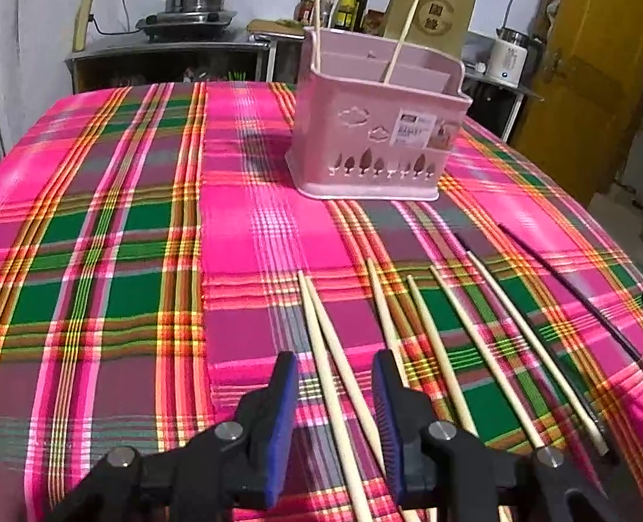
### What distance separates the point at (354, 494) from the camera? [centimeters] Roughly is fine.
14 centimeters

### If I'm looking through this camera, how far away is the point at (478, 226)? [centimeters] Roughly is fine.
33 centimeters

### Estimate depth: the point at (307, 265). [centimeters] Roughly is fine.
25 centimeters

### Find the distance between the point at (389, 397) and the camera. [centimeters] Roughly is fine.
9 centimeters

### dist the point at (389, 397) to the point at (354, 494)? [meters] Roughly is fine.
0.08 meters

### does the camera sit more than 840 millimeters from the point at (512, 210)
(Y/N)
N

